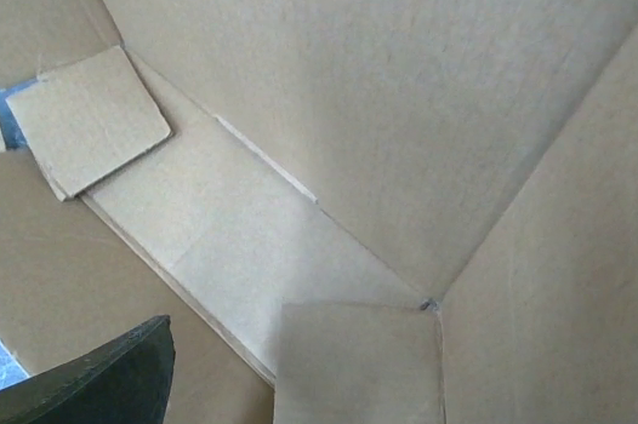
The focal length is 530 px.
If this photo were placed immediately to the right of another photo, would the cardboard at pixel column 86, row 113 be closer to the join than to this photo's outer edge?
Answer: yes
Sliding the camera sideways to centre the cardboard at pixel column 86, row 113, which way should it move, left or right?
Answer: left
